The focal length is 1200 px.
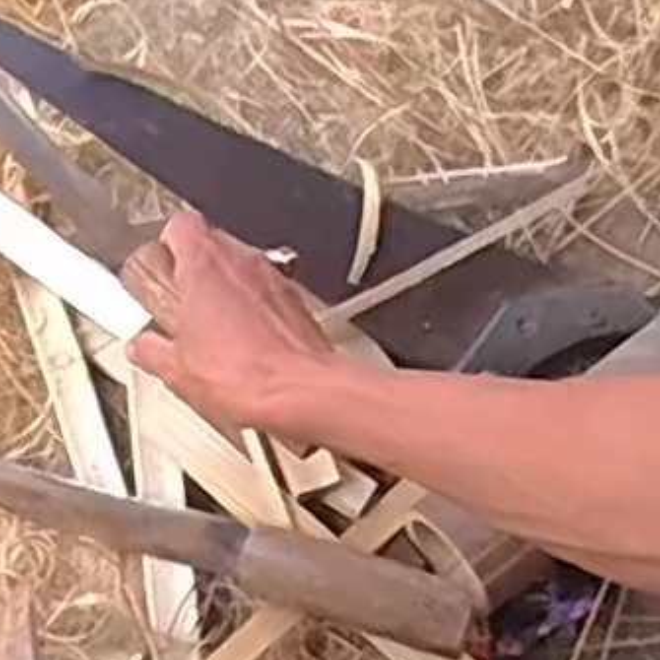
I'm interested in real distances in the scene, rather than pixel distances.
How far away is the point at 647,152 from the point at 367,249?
0.192 meters

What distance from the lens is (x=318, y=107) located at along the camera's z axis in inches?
30.74

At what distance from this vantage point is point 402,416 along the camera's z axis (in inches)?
18.08

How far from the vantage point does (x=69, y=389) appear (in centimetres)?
68.7

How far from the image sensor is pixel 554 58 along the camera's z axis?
2.605 feet

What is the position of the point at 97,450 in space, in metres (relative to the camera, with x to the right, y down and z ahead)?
(-0.133, 0.069, 0.675)

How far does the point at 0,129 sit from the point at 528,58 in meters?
0.351

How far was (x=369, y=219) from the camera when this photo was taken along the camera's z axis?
0.710m

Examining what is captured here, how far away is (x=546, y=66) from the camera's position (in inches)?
31.19

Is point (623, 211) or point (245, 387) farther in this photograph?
point (623, 211)

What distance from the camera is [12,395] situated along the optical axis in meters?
0.685

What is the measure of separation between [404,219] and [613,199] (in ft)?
0.437

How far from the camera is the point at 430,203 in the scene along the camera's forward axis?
0.737m

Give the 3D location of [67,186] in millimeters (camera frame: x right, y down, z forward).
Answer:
(-137, -76, 621)

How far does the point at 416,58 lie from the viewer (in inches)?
31.26

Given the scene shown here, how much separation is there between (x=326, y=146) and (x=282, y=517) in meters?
0.256

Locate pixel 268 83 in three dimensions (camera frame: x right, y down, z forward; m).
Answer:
(-0.040, -0.158, 0.781)

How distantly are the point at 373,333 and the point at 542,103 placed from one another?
0.638 feet

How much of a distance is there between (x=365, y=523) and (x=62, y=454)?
17.8 centimetres
